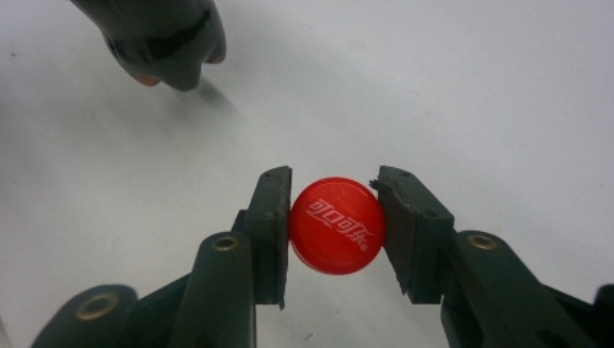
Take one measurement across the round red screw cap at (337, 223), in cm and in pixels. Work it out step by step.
True size ~ 2.6 cm
Endpoints: (337, 177), (337, 273)
Size in pixels = 273 - 177 = 96 px
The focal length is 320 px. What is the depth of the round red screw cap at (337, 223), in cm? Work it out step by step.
Depth = focal length * true size / size in pixels = 320 * 2.6 / 96 = 8.7 cm
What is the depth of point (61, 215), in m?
0.199
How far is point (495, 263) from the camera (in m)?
0.062
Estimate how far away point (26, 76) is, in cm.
25.9
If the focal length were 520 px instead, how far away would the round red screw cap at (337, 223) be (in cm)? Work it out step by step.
Depth = focal length * true size / size in pixels = 520 * 2.6 / 96 = 14.1 cm
